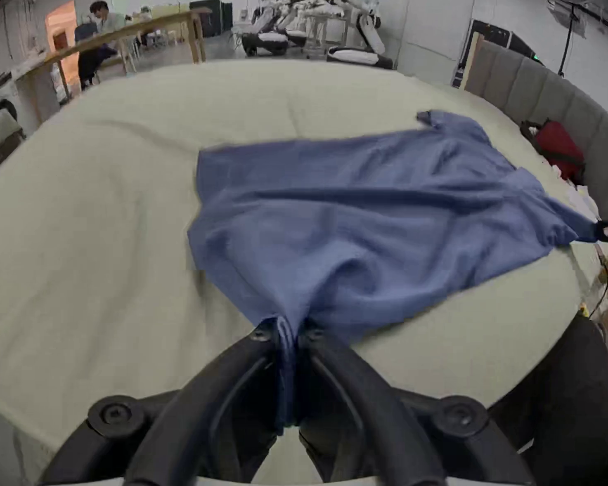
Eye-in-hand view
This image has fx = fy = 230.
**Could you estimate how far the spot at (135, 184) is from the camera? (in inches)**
9.6

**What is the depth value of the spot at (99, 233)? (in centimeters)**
19.4

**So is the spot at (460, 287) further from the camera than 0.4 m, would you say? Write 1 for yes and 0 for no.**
0

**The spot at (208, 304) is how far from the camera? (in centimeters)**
17.6

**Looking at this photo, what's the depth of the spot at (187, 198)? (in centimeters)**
23.7

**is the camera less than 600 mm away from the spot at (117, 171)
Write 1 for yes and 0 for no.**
1

